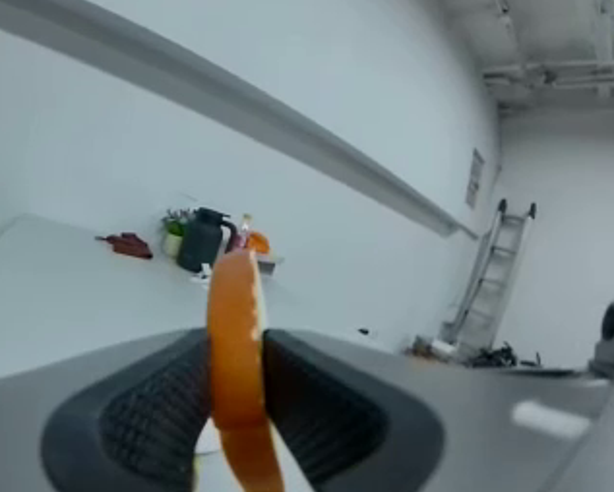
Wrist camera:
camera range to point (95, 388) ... 0.064 m.
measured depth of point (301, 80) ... 1.121 m.
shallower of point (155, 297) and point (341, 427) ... Point (341, 427).
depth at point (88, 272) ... 0.572 m.
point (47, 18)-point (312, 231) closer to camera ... Point (47, 18).
